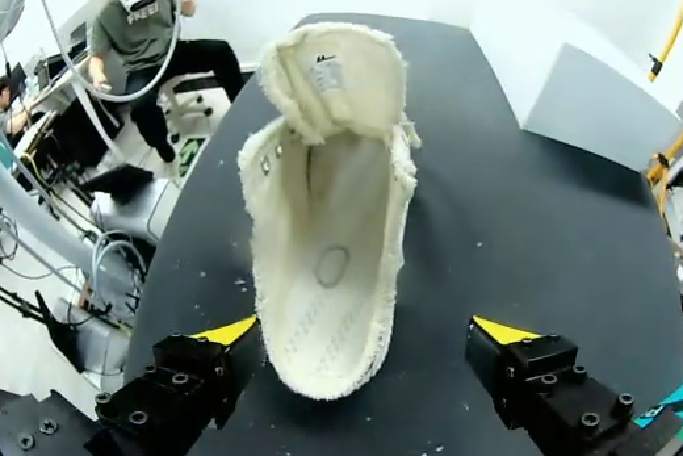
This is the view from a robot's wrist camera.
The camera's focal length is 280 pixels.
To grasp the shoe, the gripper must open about 8 cm.
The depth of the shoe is 21 cm.
